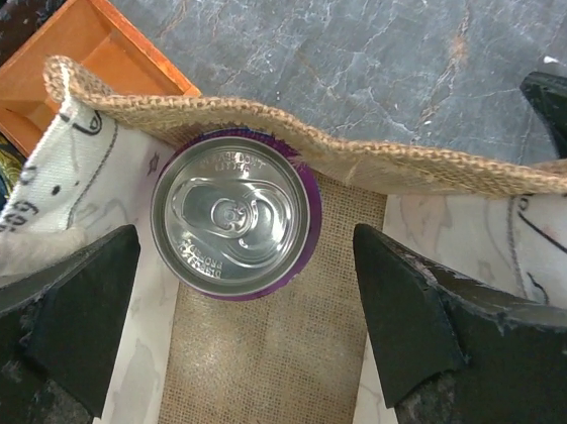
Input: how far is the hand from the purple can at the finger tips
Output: 2.0 centimetres
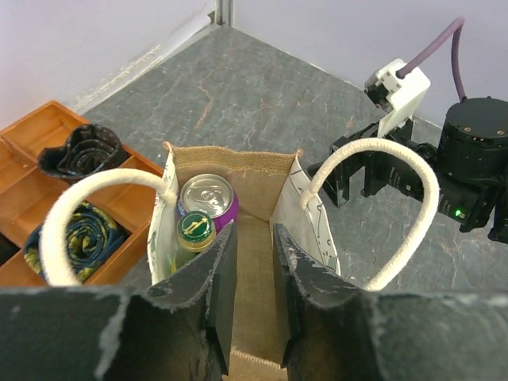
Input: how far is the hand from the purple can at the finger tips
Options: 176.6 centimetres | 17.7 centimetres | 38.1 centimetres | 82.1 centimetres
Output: 17.7 centimetres
